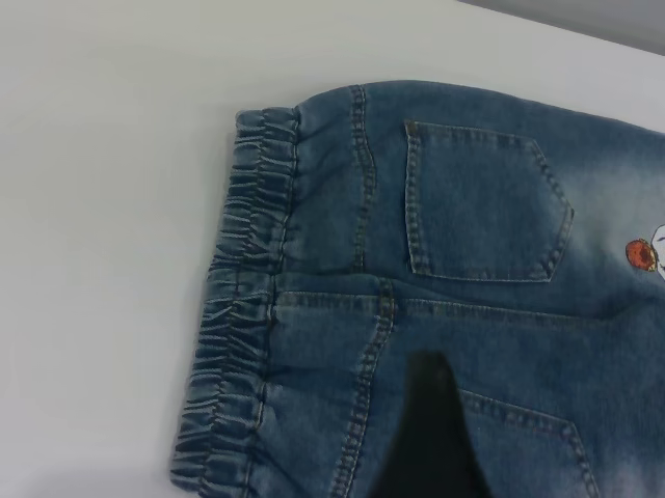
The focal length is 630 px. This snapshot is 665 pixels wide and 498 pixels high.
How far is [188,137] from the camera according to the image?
1.401 ft

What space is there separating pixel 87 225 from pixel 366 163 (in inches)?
7.25

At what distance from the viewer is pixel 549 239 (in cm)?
46.9

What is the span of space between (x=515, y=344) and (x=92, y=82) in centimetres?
32.8

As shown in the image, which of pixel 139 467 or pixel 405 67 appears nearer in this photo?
pixel 139 467

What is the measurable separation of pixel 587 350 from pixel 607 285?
0.192 feet

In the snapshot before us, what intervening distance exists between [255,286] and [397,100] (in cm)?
18.2

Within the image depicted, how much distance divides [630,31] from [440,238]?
331 mm

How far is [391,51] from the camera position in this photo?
0.503 m

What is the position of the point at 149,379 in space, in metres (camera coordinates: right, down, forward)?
(-0.109, 0.070, 0.366)

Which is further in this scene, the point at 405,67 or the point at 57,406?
the point at 405,67

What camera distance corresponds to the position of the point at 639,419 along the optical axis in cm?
42.5

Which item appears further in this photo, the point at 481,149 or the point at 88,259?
the point at 481,149

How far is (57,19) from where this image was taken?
432mm

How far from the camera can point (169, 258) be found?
15.51 inches

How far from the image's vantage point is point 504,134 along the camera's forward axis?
49.2 cm

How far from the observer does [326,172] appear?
0.426m

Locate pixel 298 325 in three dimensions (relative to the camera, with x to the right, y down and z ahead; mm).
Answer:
(-24, 41, 380)

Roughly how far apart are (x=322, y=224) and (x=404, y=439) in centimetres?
32.2

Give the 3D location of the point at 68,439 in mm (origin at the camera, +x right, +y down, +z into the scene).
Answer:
(-145, 98, 345)

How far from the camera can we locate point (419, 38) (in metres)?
0.516
